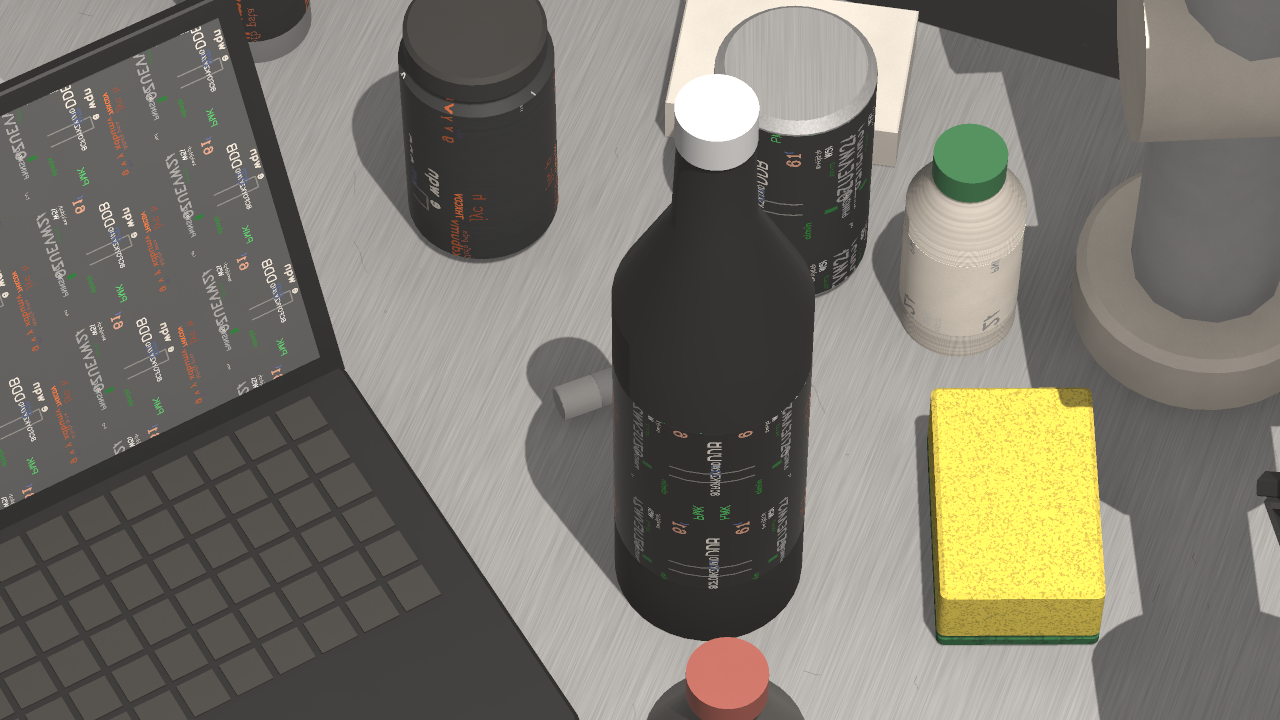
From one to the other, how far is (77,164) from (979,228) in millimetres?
362

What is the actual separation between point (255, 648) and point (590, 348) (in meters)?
0.202

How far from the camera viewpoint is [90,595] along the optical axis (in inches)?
73.69

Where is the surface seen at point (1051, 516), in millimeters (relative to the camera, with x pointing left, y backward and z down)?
(-164, -1862, 62)

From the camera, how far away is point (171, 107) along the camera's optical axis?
1.840 m

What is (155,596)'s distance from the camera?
1.871 m

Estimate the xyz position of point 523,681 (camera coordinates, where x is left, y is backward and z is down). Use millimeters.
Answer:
(46, -1850, 127)

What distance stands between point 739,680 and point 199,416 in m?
0.332

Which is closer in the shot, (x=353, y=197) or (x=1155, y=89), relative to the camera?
(x=1155, y=89)

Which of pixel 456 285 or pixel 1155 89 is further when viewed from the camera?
pixel 456 285

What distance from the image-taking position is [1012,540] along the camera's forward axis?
1856mm

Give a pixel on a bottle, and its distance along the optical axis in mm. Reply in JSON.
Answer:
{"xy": [962, 245], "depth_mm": 1889}

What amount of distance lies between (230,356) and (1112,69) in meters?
0.725

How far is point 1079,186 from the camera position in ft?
6.567

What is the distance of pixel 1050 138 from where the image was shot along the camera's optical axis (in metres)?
2.016

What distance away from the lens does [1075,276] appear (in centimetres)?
194.5

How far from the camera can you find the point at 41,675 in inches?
72.86

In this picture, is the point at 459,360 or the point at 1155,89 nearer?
the point at 1155,89
